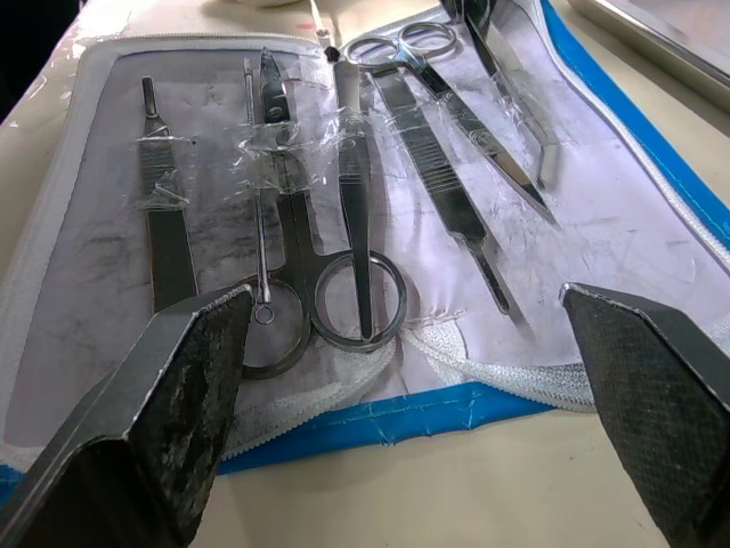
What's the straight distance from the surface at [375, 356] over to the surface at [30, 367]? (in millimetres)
About 74 mm.

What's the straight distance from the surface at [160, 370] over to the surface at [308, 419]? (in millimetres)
About 40 mm.

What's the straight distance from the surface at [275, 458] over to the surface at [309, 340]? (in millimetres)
About 26 mm.

